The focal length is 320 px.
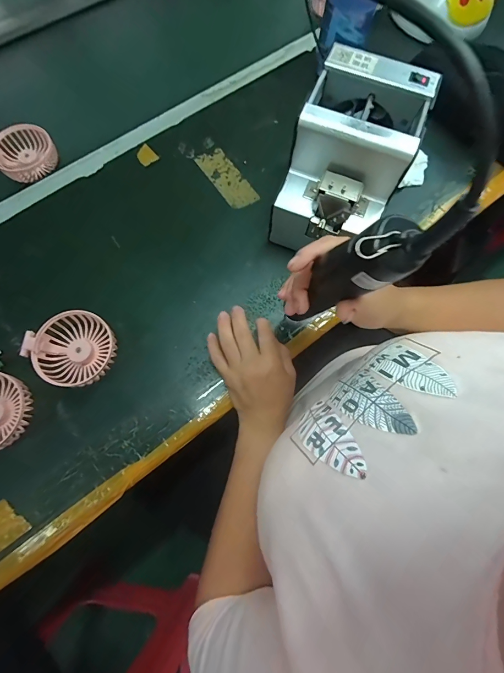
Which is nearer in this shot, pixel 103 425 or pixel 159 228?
pixel 103 425

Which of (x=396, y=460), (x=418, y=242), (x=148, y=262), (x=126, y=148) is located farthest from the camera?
(x=126, y=148)

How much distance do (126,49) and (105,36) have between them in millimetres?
42

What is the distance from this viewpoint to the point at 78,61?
2.256 ft

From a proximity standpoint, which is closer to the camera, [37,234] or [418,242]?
[418,242]

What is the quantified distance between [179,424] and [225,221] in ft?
0.933

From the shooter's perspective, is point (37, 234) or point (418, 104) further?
point (37, 234)

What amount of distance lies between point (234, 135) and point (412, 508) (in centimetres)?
52.9

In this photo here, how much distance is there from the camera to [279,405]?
370 millimetres

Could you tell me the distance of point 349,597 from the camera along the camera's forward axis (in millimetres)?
186

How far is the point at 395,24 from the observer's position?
57.1cm

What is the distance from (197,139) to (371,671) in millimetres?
590

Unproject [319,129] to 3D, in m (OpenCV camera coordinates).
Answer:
(0.070, -0.213, 0.331)

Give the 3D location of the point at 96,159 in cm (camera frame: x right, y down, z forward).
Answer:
(-23.5, -26.6, 48.4)

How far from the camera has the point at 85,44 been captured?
67.2cm

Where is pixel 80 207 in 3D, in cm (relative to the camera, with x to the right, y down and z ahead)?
(-24.4, -18.3, 45.6)

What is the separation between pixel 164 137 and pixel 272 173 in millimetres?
173

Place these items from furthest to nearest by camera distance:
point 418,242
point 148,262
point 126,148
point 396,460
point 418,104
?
point 126,148 → point 148,262 → point 418,104 → point 396,460 → point 418,242

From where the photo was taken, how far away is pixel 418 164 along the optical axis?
1.601 ft

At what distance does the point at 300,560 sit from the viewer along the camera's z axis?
0.714 ft

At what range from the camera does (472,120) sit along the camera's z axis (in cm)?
47.4

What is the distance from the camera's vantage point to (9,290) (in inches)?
16.62

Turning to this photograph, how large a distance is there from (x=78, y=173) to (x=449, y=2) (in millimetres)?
652
